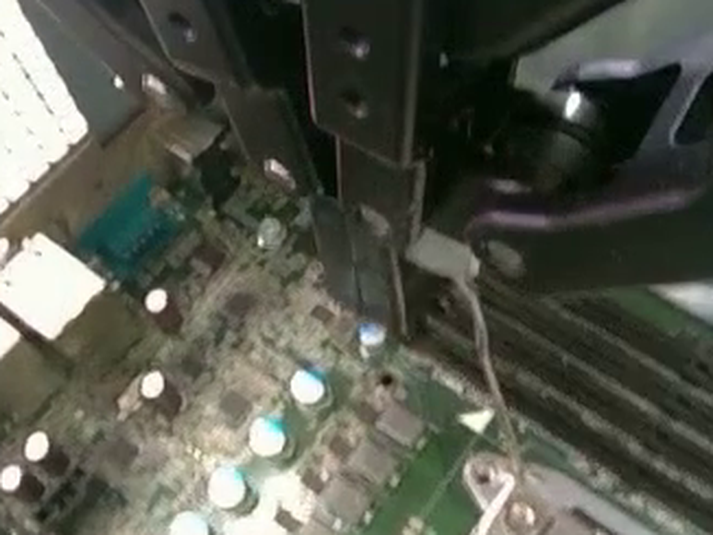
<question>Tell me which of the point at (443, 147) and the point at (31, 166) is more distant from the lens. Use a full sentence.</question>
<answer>Measured from the camera, the farther of the point at (443, 147) and the point at (31, 166) is the point at (31, 166).</answer>
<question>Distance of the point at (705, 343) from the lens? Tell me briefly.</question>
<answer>The depth of the point at (705, 343) is 21.2 cm.</answer>
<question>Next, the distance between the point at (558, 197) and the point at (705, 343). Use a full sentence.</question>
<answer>Measured in 3D, the distance from the point at (558, 197) to the point at (705, 343) is 13.0 cm.</answer>
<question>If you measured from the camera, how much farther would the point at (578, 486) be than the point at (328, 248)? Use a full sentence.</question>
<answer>The additional distance from the camera to the point at (578, 486), beyond the point at (328, 248), is 5.6 cm.</answer>
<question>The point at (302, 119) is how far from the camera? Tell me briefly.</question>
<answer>The camera depth at the point at (302, 119) is 11.1 cm.</answer>
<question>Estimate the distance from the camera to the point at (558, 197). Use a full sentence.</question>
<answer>The point at (558, 197) has a depth from the camera of 10.2 cm.</answer>
